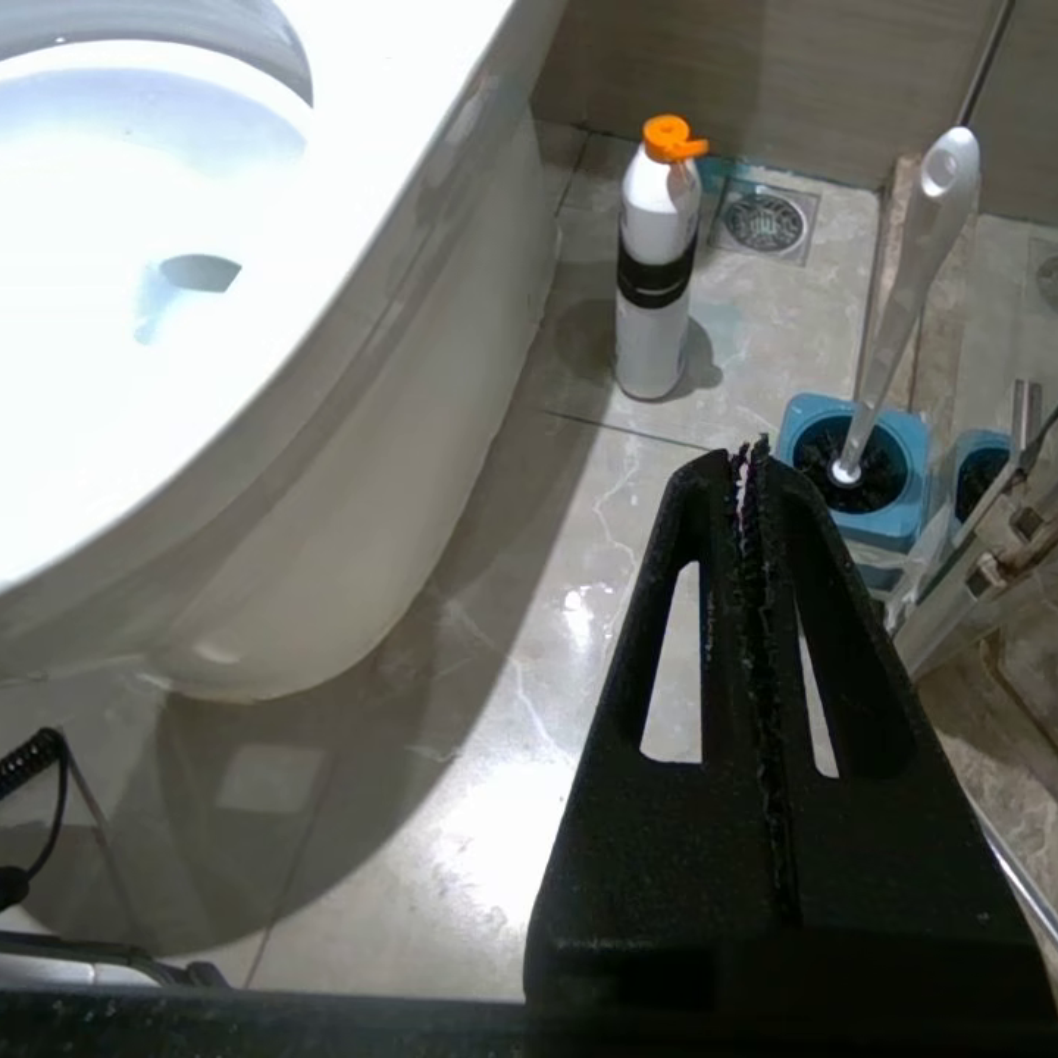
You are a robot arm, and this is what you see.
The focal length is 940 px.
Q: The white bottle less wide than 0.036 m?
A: no
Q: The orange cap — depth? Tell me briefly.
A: Depth: 0.647 m.
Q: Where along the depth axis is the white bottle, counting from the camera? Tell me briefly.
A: It's 0.658 m away.
